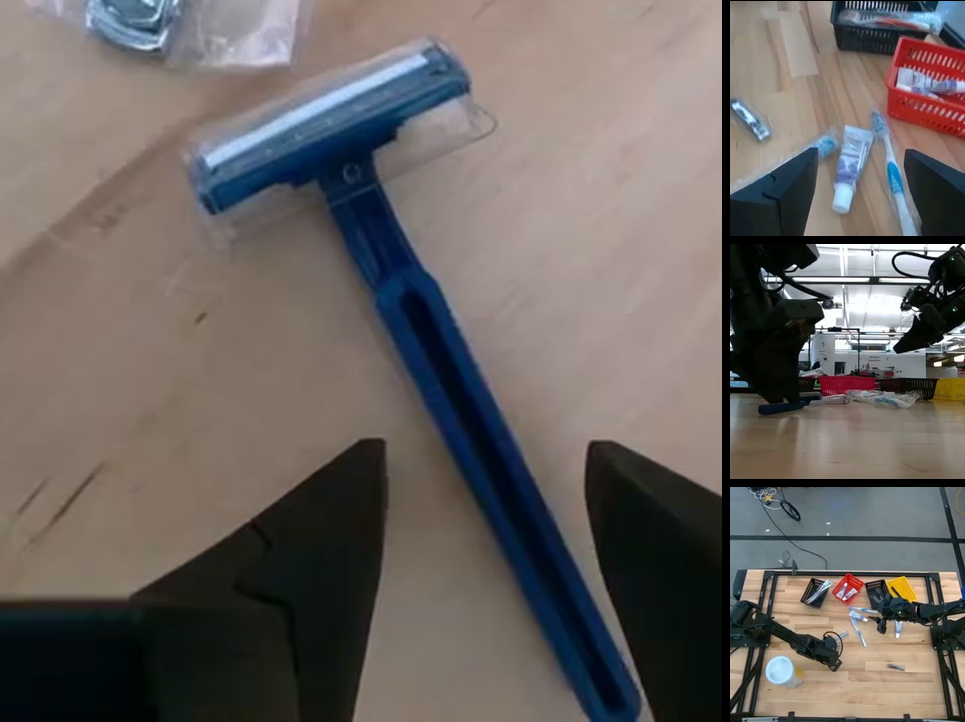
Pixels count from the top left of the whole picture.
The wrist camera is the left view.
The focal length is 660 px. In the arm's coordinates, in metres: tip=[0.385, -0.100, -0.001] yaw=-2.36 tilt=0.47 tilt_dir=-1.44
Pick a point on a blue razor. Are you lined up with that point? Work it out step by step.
Blue razor: at (384, 253)
Where the gripper would land: (490, 476)
Gap right in the image ≈ -0.018 m
Gap up in the image ≈ 0.036 m
Image right, in the arm's axes = (cos(yaw), sin(yaw)) = (cos(-2.36), sin(-2.36)) = (-0.710, -0.704)
Image up, in the arm's axes = (-sin(yaw), cos(yaw)) = (0.704, -0.710)
Move = gap right * image right + gap up * image up = -0.018 * (-0.710, -0.704) + 0.036 * (0.704, -0.710) = (0.038, -0.013) m
Target = tip + move = (0.385, -0.100) + (0.038, -0.013) = (0.423, -0.113) m
Length of the move = sqrt(0.038^2 + (-0.013)^2) = 0.040 m
Lined up (within 0.02 m)? 0.040 >= 0.02, so no
